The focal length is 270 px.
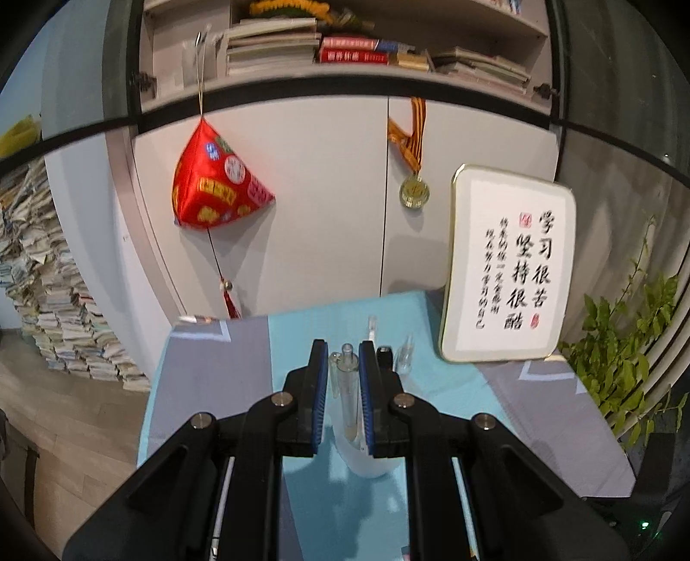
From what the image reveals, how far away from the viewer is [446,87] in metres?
0.419

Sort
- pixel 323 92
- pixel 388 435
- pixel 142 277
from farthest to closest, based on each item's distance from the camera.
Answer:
pixel 142 277
pixel 323 92
pixel 388 435

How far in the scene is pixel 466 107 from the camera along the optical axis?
1.447 ft

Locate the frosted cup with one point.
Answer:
[367,461]

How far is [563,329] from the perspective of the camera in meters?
0.646

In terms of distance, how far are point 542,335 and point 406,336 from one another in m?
0.199

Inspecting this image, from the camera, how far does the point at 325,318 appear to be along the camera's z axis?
38.5cm

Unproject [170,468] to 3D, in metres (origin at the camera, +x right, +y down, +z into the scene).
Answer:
(-0.046, 0.049, 0.044)

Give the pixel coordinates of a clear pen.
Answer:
(346, 390)

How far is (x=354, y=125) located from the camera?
43.4 cm

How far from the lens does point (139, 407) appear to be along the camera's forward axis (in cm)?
69.5

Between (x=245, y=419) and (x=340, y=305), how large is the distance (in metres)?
0.341

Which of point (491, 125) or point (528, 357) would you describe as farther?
point (491, 125)

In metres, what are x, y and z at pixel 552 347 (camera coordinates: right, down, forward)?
(0.297, 0.095, 0.288)

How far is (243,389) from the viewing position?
0.928ft

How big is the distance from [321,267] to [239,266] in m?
0.187

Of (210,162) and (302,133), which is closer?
(210,162)

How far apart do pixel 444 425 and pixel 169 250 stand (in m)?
0.622

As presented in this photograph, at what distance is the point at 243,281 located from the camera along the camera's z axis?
1.926ft
